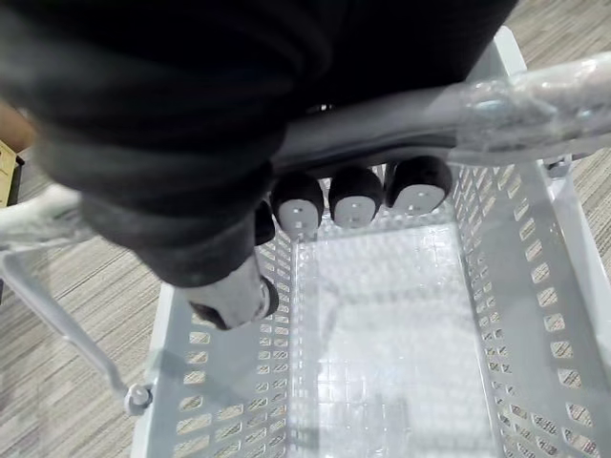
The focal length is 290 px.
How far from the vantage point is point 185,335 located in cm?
21.2

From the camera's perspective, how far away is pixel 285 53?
0.051m

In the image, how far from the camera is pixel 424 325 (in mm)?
325

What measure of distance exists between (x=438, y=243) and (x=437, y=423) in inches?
7.64

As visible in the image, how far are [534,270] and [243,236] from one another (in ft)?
0.646

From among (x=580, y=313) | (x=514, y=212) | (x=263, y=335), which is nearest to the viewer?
(x=580, y=313)

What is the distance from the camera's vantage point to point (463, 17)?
6.0 cm

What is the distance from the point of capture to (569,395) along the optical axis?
0.150 meters

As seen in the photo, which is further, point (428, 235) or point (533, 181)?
point (428, 235)

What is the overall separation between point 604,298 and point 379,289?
9.28 inches

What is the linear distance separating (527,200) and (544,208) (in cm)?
2.3

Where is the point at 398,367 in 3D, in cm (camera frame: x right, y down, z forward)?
(11.2, 14.1, 31.8)

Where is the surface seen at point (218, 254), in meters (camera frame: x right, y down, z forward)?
(-0.019, 0.003, 0.070)

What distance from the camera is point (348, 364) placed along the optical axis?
333 mm

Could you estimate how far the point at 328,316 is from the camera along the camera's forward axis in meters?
0.359

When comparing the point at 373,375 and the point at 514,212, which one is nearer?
the point at 514,212

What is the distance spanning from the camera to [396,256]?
1.197ft

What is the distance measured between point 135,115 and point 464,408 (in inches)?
14.29

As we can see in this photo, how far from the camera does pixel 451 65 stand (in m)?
0.071

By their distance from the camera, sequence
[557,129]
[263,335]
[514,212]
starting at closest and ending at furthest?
1. [557,129]
2. [514,212]
3. [263,335]

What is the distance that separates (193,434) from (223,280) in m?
0.189

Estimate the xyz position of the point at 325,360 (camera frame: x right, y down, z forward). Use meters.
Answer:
(0.033, 0.142, 0.341)
